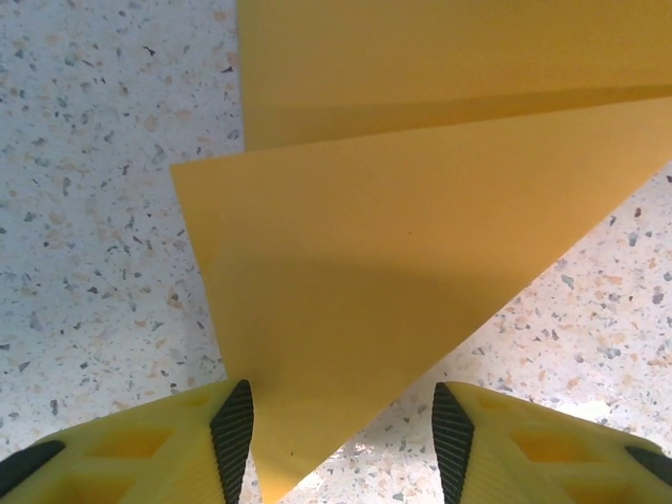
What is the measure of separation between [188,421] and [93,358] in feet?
0.199

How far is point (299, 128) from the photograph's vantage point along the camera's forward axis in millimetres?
106

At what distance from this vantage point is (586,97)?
102mm

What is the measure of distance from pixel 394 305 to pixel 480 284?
23 millimetres

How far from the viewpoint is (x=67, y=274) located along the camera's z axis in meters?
0.113

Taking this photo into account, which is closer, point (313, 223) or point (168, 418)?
point (168, 418)

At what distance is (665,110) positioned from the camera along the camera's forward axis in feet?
0.329

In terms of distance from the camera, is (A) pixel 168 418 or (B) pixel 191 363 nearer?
(A) pixel 168 418

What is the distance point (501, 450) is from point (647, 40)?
105 mm

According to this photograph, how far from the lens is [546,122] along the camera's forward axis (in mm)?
102

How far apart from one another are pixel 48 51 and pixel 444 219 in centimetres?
11.5

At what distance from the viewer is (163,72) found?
10.8 centimetres

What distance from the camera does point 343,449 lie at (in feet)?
0.368

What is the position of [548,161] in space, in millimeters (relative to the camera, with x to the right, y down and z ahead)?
(54, -23, 103)

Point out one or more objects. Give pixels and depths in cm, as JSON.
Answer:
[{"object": "bench", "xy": [95, 210], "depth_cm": 11.1}]

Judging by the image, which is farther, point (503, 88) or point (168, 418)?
point (503, 88)

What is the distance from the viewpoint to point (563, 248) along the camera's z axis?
105 mm

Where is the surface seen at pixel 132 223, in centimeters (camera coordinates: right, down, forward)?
(-5.5, -0.8, 11.1)
